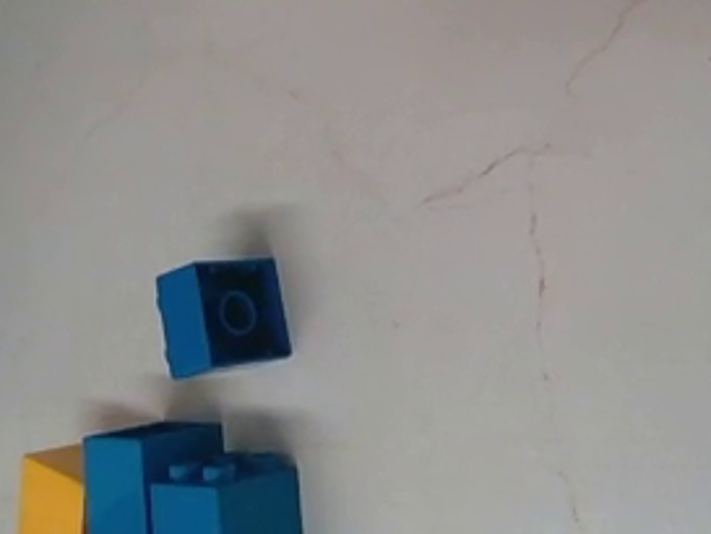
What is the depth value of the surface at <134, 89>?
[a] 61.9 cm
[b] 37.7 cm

[b] 37.7 cm

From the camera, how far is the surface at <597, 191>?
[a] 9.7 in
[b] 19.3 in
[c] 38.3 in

[a] 9.7 in

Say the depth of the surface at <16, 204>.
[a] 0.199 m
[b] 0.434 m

[b] 0.434 m

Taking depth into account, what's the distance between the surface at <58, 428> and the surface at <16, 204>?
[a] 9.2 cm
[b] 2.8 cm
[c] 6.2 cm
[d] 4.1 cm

[a] 9.2 cm

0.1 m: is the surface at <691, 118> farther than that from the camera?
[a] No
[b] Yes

[b] Yes

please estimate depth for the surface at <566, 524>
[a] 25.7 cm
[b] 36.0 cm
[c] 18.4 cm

[a] 25.7 cm

